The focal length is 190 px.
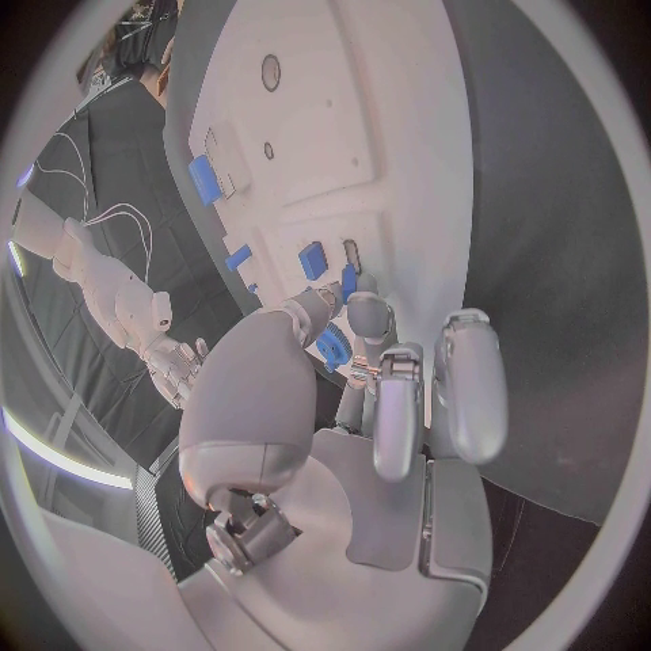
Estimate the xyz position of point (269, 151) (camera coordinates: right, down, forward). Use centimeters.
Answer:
(-5.1, -12.1, 12.6)

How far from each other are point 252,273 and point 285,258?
11.9cm

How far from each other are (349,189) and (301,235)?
0.226 feet

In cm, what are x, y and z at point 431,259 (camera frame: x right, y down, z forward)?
(6.2, -3.3, 9.9)

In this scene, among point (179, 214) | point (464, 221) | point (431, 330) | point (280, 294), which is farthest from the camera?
point (179, 214)

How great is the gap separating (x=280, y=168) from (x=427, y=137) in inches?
4.58

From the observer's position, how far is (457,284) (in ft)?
0.310

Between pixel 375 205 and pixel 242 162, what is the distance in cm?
16.0

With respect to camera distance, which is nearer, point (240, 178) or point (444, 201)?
point (444, 201)

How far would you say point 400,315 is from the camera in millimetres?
142

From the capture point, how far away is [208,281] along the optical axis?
1036 mm

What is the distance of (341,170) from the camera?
3.91 inches

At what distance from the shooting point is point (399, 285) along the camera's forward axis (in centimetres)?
12.7

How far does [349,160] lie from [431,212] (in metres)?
0.053

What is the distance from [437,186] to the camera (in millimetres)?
75

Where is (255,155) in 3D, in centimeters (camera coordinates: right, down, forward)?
(-7.1, -13.4, 14.2)

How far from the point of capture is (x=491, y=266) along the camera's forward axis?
78 mm

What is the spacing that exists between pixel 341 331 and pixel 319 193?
5.16 inches

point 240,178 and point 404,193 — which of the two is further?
point 240,178

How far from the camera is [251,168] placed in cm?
16.0

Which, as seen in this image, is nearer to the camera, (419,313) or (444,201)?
(444,201)

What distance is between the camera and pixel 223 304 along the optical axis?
116.2 cm

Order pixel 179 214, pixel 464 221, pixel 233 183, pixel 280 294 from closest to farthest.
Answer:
pixel 464 221, pixel 233 183, pixel 280 294, pixel 179 214
